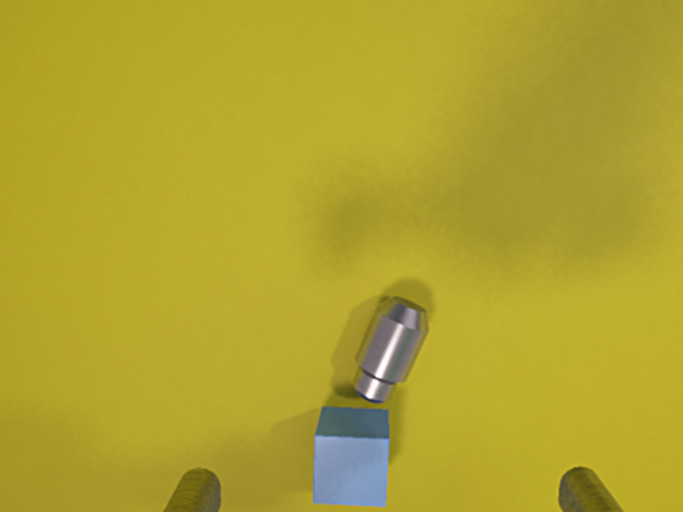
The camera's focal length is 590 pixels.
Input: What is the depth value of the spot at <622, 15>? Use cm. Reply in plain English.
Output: Looking through the camera, the spot at <622, 15> is about 24.5 cm away.
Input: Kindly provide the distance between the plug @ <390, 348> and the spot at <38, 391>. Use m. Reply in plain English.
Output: In the real scene, the plug @ <390, 348> and the spot at <38, 391> are separated by 0.172 m, point to point.
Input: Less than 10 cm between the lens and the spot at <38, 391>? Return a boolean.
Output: false
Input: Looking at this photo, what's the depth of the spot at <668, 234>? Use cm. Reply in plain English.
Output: In camera coordinates, the spot at <668, 234> has a depth of 25.6 cm.
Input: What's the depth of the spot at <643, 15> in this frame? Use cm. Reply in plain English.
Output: From the lens, the spot at <643, 15> is about 24.5 cm away.
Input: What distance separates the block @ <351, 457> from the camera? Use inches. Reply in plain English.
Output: Relative to the camera, the block @ <351, 457> sits at a depth of 9.8 in.
